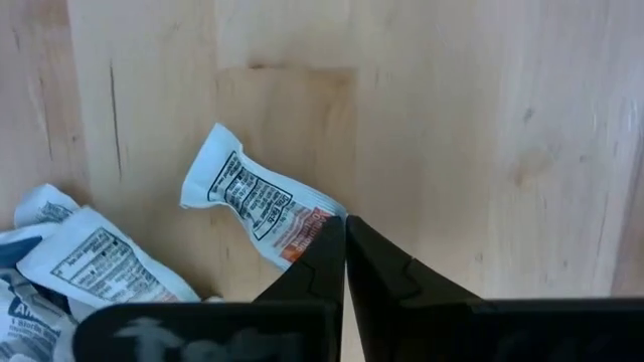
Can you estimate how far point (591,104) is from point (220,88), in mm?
111 millimetres
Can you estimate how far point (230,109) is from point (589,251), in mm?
124 millimetres
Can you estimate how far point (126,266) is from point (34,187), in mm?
41 millimetres
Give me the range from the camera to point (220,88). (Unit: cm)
9.9 centimetres
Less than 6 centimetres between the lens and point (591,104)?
no
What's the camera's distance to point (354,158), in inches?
4.0 inches
